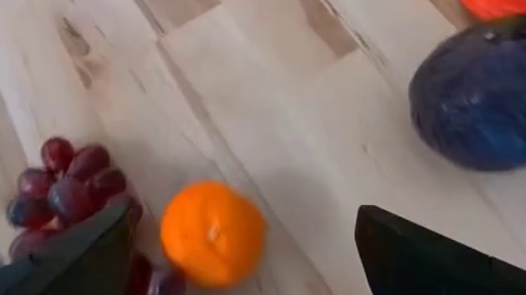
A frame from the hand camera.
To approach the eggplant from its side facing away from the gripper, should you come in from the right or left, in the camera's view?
right
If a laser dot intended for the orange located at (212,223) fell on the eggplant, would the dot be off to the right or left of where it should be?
right
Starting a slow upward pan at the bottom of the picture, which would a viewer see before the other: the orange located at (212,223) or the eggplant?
the orange
